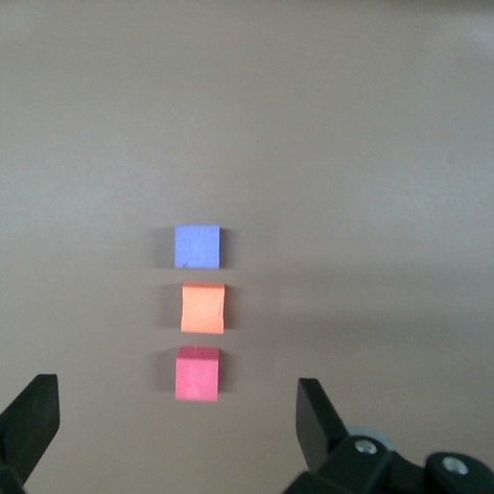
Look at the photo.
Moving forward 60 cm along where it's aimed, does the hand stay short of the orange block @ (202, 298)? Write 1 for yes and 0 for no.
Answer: 0
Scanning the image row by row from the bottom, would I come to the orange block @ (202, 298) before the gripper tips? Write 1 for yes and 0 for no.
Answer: 0
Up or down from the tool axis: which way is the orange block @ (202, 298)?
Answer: down
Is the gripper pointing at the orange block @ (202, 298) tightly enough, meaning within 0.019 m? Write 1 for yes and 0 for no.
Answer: 0
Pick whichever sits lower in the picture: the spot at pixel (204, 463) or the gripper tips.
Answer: the spot at pixel (204, 463)
